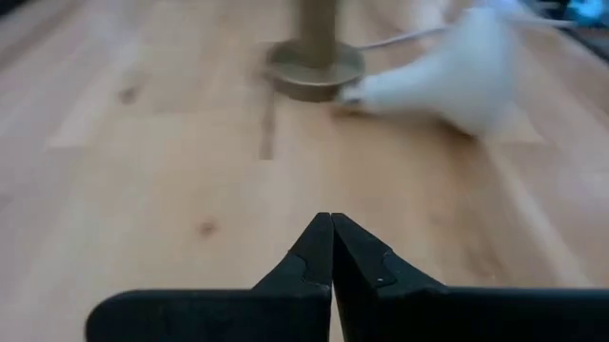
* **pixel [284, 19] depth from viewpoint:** 40.6 cm
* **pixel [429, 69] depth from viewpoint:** 22.5 cm
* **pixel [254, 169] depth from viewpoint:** 22.5 cm
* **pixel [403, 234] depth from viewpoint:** 19.1 cm
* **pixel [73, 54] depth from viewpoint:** 33.7 cm
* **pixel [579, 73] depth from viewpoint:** 31.9 cm
